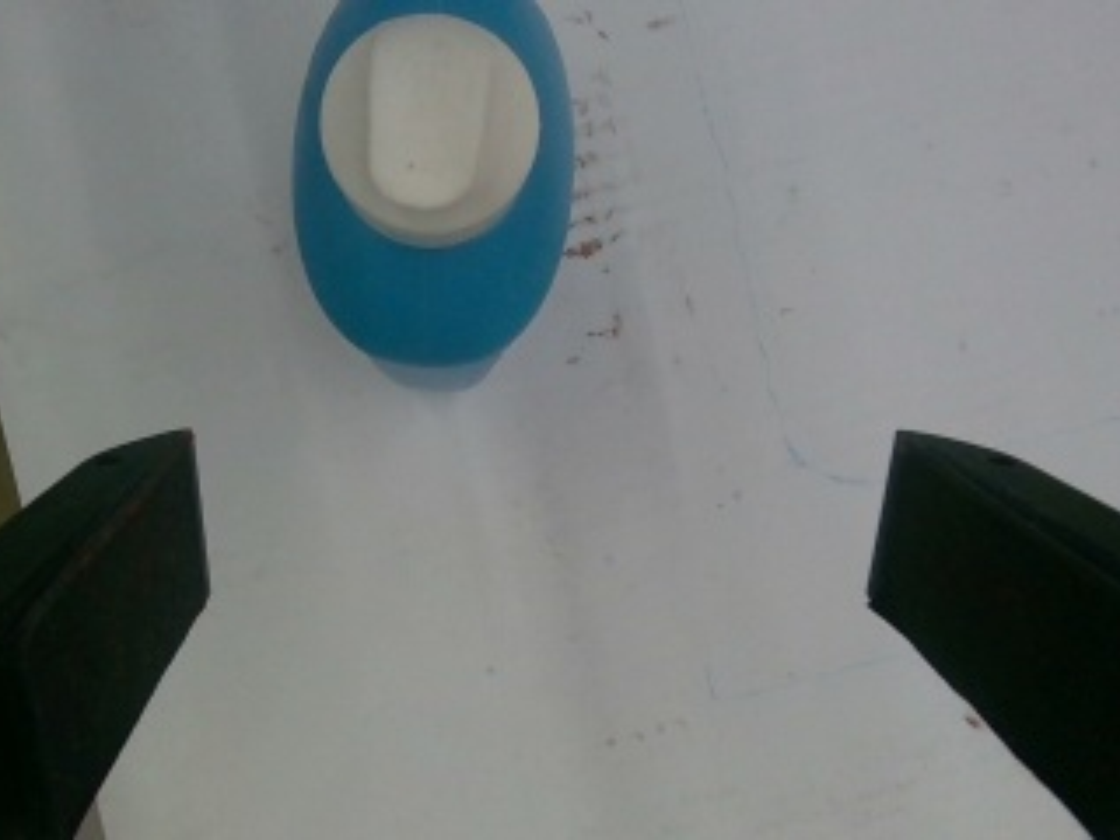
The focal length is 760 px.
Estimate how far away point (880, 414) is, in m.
0.31
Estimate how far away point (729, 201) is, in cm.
30.3
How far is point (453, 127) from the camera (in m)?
0.10
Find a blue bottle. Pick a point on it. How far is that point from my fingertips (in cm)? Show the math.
Where the fingertips would meet: at (524, 463), depth ≈ 11.2 cm
Blue bottle: at (435, 117), depth ≈ 10.3 cm
Forward = object depth − fingertip depth = 10.3 − 11.2 = -0.9 cm
Right of the fingertips ≈ -1.3 cm
Down from the fingertips ≈ -4.8 cm
Distance = √(forward² + right² + down²) = √((-0.9)² + (-1.3)² + (-4.8)²) = 5.1 cm
